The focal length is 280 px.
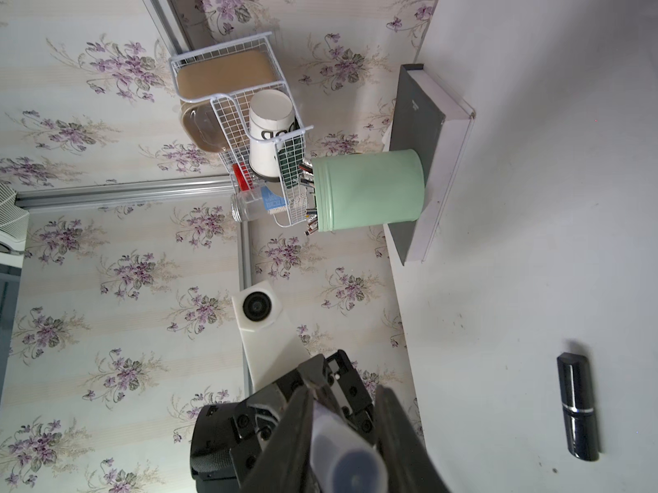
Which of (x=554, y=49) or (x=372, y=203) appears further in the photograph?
(x=372, y=203)

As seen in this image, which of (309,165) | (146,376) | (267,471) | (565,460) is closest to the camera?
(267,471)

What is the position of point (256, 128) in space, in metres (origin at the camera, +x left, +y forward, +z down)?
(0.105, 0.409, -0.162)

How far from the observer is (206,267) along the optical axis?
0.774 meters

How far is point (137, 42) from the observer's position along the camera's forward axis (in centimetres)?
45.0

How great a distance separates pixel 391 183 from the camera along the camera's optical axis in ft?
1.279

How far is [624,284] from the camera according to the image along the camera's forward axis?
190mm

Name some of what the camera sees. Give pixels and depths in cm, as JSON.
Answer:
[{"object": "pale lilac lipstick", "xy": [342, 449], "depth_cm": 7.2}]

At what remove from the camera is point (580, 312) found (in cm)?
22.5

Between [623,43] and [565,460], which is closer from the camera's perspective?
[623,43]

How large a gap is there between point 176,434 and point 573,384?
0.784 m

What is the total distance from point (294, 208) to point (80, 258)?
62.1 centimetres

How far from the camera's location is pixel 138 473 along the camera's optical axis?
0.648m

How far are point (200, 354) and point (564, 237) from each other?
76.7 centimetres

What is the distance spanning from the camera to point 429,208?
427 millimetres

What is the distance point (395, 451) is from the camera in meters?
0.067

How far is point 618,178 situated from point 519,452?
0.301 m

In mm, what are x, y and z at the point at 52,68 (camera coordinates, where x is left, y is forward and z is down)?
(456, 472, -274)
